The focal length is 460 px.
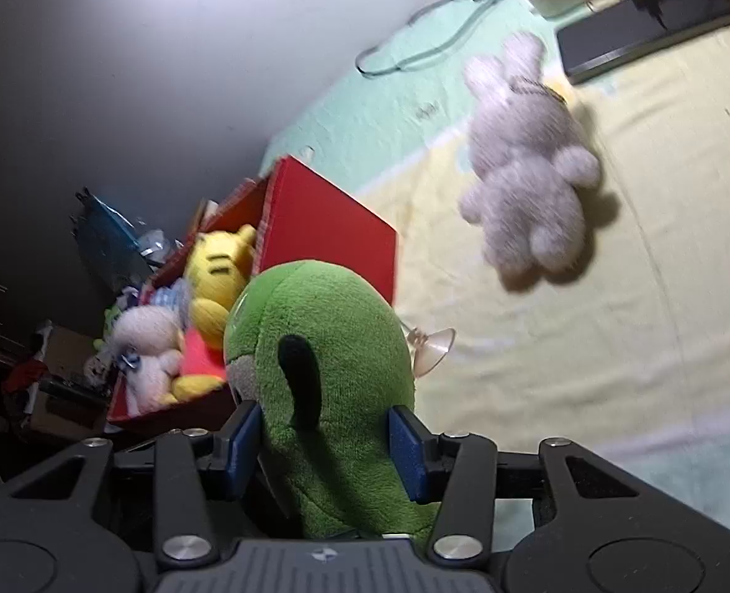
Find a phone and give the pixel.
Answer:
(647,24)

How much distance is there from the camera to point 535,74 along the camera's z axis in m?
0.261

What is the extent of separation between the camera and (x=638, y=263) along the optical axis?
0.758ft

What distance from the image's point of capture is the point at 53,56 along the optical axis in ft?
2.095

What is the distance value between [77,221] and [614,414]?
125.6cm

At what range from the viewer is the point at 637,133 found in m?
0.258

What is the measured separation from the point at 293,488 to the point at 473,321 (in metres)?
0.219

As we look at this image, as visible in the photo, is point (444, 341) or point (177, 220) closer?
point (444, 341)

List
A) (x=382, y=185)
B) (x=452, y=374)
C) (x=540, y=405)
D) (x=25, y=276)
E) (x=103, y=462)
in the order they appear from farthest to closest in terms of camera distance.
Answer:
(x=25, y=276) → (x=382, y=185) → (x=452, y=374) → (x=540, y=405) → (x=103, y=462)

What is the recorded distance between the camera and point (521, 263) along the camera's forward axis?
0.278 m

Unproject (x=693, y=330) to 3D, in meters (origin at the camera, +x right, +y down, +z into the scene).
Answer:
(0.168, 0.017, 0.192)

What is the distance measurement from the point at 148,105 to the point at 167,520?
0.896 meters

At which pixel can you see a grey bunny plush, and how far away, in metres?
(523, 164), 0.260 metres

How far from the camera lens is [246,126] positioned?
31.90 inches

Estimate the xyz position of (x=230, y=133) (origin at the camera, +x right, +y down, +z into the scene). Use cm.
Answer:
(-25.4, -31.5, 82.3)

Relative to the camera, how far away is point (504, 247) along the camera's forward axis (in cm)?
27.9

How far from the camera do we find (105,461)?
0.075 metres

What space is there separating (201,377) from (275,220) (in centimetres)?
12.9

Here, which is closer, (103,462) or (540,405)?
(103,462)
